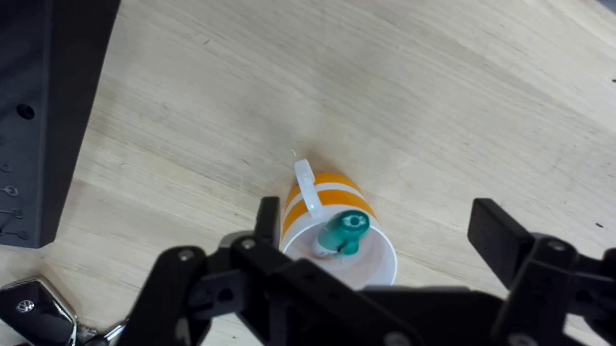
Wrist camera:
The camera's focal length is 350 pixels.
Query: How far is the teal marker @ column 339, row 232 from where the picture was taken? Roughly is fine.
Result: Somewhere near 8 inches.
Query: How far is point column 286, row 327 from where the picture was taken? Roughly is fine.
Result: Somewhere near 4 inches.
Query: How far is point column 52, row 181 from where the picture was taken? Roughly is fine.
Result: Somewhere near 10 inches.
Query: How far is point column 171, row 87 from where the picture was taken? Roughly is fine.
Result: Somewhere near 10 inches.
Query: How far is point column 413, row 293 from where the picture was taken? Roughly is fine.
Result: Somewhere near 4 inches.
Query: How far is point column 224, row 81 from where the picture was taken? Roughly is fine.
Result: Somewhere near 10 inches.
